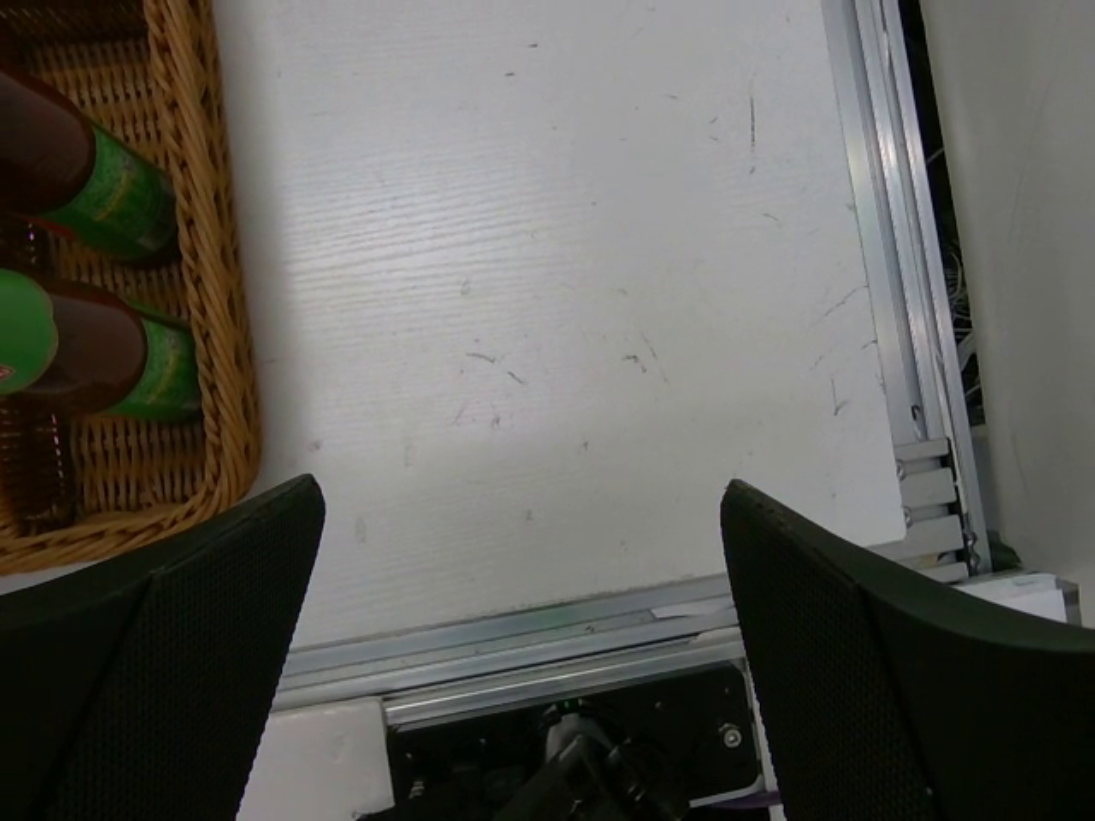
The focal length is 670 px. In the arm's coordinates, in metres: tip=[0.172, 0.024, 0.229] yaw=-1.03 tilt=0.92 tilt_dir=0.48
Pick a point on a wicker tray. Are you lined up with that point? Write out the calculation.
Wicker tray: pixel (134, 64)
Spot straight below the gripper: (505, 461)
Error right in the picture ≈ -0.201 m
Error up in the picture ≈ 0.209 m
Picture right, in the arm's axes = (cos(yaw), sin(yaw)) = (cos(-1.03), sin(-1.03)) = (0.515, -0.857)
Picture up, in the arm's axes = (-sin(yaw), cos(yaw)) = (0.857, 0.515)
Move = error right × picture right + error up × picture up = -0.201 × (0.515, -0.857) + 0.209 × (0.857, 0.515) = (0.076, 0.280) m
Target = tip + move = (0.172, 0.024) + (0.076, 0.280) = (0.248, 0.304) m
Distance to move = √(0.076² + 0.280²) = 0.290 m
Lined up (within 0.02 m)? 0.290 ≥ 0.02, so no
